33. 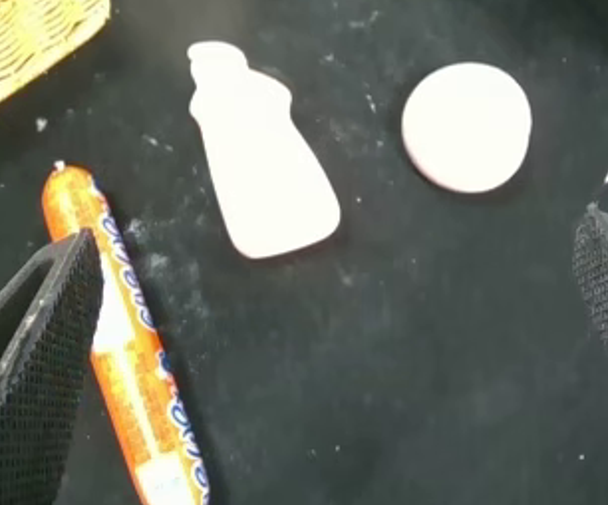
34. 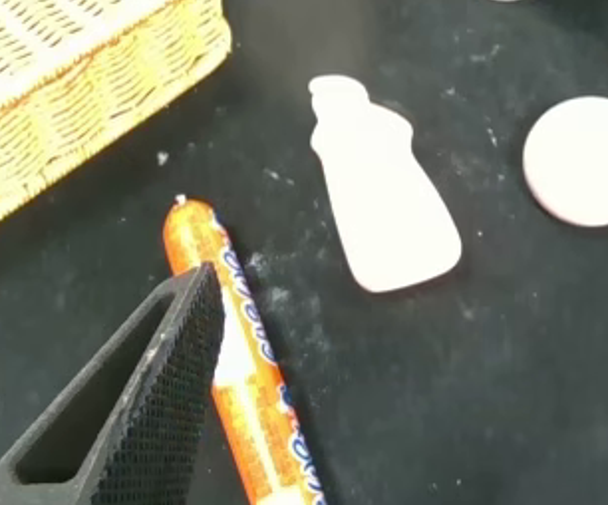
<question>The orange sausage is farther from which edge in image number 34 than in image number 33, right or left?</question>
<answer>left</answer>
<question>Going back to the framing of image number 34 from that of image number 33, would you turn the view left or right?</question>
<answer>left</answer>
